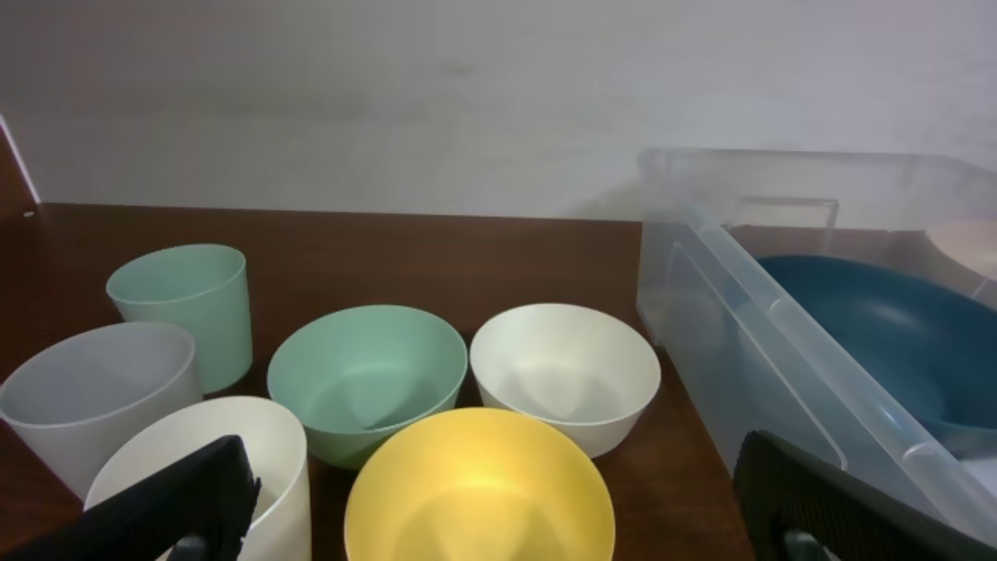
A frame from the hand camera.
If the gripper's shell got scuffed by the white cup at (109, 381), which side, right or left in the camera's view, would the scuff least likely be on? right
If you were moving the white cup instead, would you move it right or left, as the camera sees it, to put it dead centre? right
